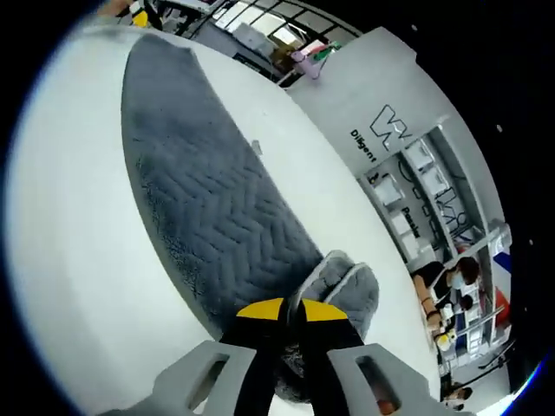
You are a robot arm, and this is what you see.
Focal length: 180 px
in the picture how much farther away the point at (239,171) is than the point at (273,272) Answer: 40 mm.
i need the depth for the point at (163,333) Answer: 73 mm.
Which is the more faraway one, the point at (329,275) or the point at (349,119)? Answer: The point at (349,119).
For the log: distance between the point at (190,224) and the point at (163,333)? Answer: 77 mm.
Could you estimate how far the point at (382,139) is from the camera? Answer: 2149 mm.
